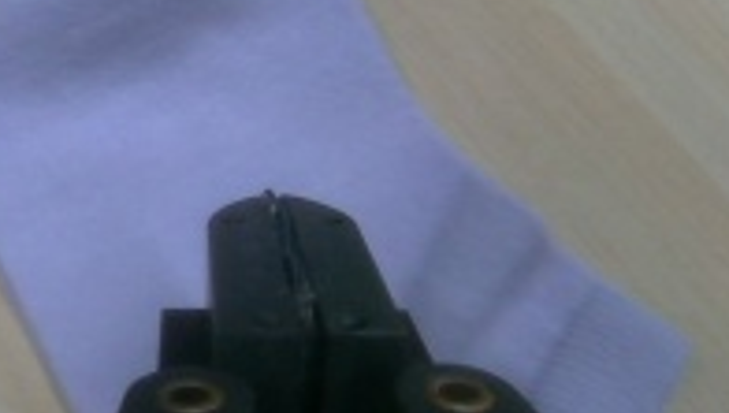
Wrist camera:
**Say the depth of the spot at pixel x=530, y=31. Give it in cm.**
17.6 centimetres

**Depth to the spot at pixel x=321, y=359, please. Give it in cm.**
6.6 centimetres

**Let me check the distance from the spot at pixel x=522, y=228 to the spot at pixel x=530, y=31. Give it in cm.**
4.5 centimetres

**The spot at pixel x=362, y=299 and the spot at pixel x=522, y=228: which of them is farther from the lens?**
the spot at pixel x=522, y=228

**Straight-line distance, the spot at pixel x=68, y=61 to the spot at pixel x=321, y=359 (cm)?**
10.9 centimetres

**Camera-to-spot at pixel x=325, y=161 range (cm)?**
15.5 centimetres

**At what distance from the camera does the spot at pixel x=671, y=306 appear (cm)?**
15.5 centimetres

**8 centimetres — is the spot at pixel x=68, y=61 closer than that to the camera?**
no

